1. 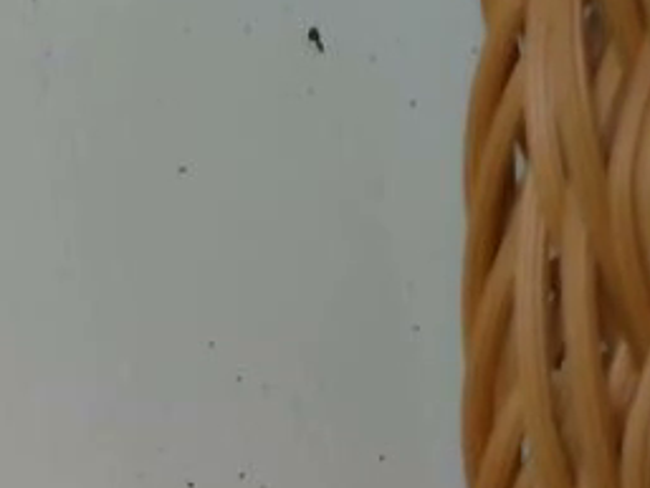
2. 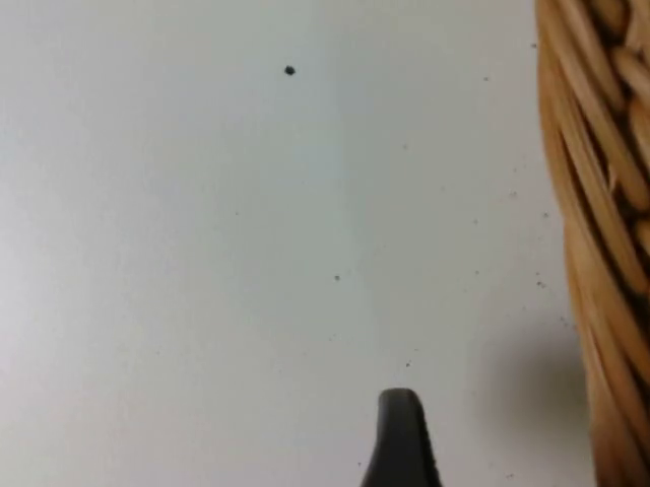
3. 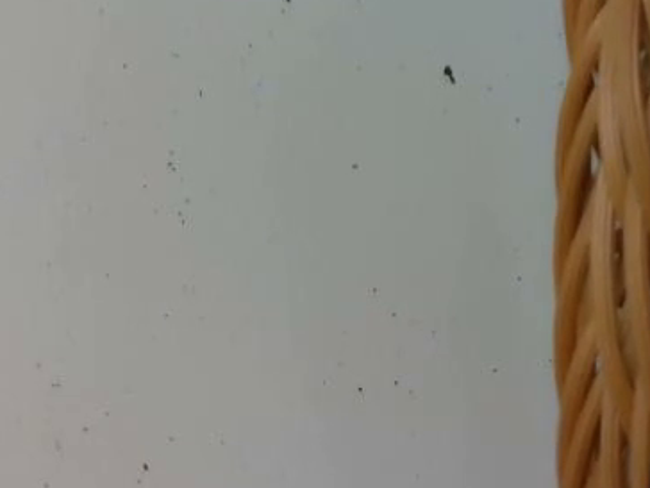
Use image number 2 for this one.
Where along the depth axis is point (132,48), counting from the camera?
About 153 millimetres
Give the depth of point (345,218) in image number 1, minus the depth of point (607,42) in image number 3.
128 millimetres
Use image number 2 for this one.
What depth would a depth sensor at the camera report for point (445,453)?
About 151 millimetres
